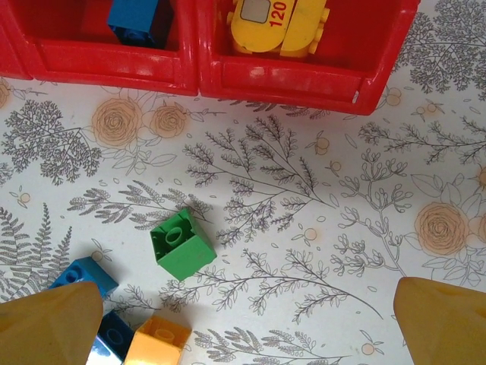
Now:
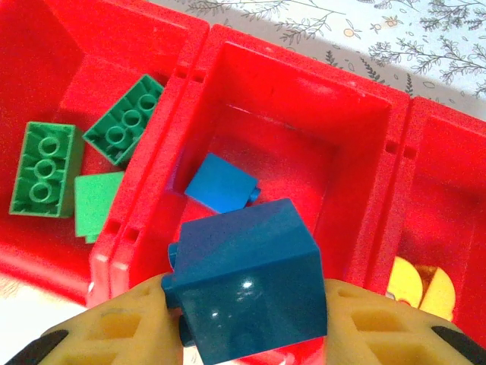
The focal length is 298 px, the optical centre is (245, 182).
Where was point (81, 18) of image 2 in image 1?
out of view
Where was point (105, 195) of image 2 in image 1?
out of view
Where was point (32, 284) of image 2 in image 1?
out of view
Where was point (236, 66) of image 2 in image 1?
out of view
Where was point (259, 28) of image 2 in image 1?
out of view
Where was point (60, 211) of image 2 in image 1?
out of view
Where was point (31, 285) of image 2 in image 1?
out of view
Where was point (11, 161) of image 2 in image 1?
out of view
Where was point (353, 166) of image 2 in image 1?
out of view
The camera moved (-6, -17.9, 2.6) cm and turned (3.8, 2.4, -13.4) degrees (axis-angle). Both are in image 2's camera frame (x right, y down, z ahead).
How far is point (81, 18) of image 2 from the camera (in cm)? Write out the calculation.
Same point in image 1: out of view, so can't triangulate
Depth ≈ 18.7 cm
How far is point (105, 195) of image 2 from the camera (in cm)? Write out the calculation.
Same point in image 1: out of view, so can't triangulate
Depth ≈ 18.9 cm
